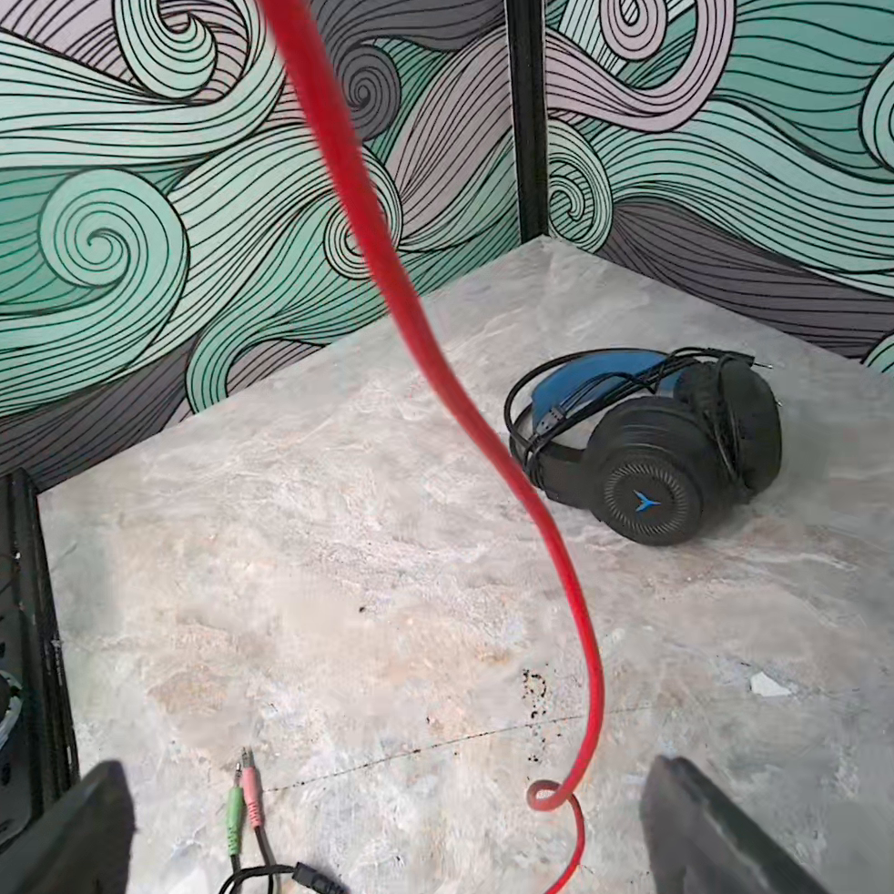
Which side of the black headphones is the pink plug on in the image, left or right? left
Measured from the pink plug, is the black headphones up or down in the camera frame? up
